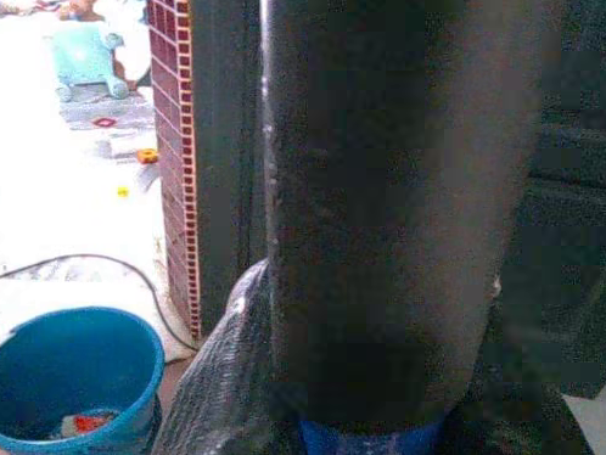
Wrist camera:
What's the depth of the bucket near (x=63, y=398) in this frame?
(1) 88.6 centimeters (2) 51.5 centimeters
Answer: (1)
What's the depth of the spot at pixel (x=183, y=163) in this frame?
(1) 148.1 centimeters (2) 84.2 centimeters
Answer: (2)
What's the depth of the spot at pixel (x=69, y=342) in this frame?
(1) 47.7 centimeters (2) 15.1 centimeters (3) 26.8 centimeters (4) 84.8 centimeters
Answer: (4)
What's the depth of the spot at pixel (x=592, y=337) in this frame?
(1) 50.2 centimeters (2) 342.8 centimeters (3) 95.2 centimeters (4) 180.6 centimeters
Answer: (3)
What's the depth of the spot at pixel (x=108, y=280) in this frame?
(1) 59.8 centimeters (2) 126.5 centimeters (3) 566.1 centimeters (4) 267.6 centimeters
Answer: (2)
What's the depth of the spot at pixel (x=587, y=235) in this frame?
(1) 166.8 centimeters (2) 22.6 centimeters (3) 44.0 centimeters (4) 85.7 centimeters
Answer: (4)
